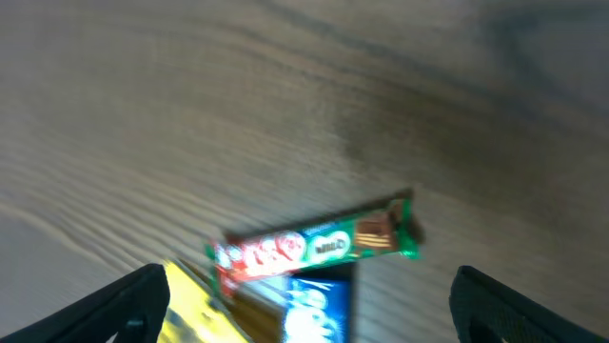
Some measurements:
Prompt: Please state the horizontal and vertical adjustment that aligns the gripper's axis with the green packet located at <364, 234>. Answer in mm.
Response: Right 36 millimetres, down 45 millimetres

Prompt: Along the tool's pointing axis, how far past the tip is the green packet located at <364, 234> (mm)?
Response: 82 millimetres

